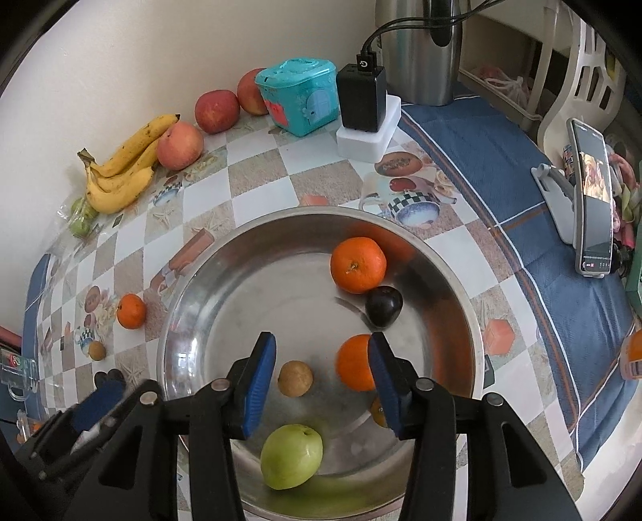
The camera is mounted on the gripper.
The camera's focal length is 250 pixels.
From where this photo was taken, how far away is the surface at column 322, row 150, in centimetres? 26 centimeters
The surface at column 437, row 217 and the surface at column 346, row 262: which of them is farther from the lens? the surface at column 437, row 217
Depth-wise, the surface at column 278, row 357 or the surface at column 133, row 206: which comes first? the surface at column 278, row 357
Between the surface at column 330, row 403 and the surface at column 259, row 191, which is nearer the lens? the surface at column 330, row 403
